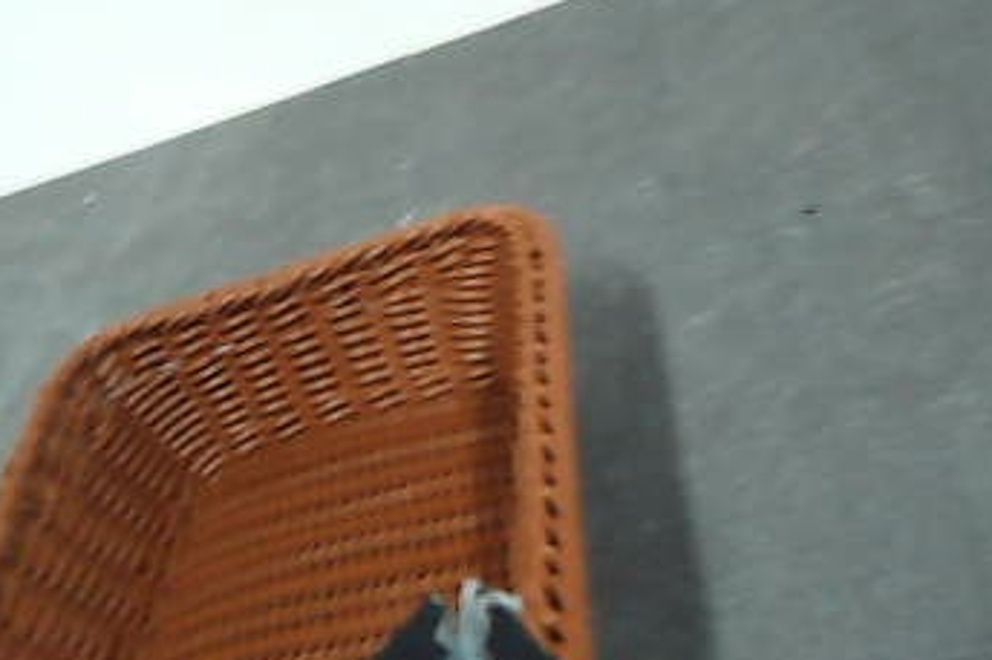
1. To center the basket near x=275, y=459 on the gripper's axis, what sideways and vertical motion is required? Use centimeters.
7.2 cm left, 12.6 cm down.
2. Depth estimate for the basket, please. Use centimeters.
47.0 cm.
